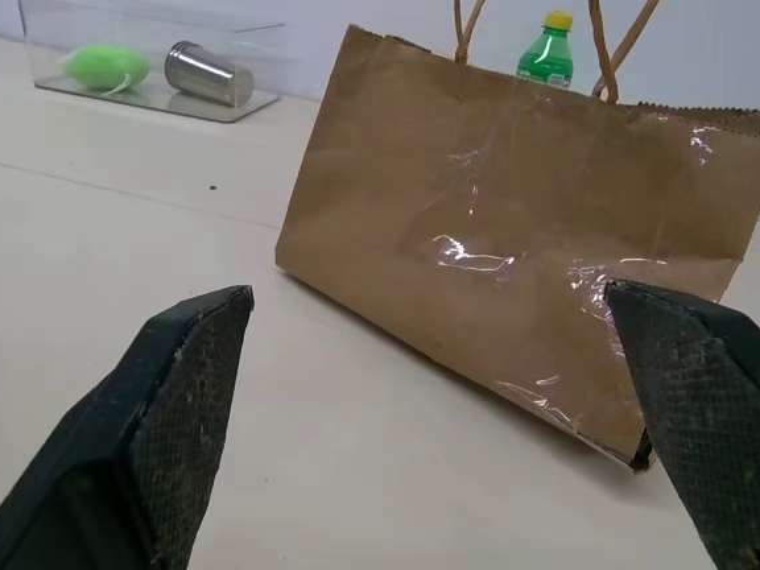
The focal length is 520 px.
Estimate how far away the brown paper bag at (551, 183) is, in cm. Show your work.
Actual size ≈ 20.7 cm
Endpoints: (329, 82), (737, 267)
Size in the image = √((737 - 329)² + (267 - 82)²) = 448 px
Depth = focal length · actual size / size in the image = 520 · 20.7 / 448 = 24.0 cm
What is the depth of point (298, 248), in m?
0.293
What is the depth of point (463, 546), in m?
0.172
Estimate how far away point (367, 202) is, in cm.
27.3
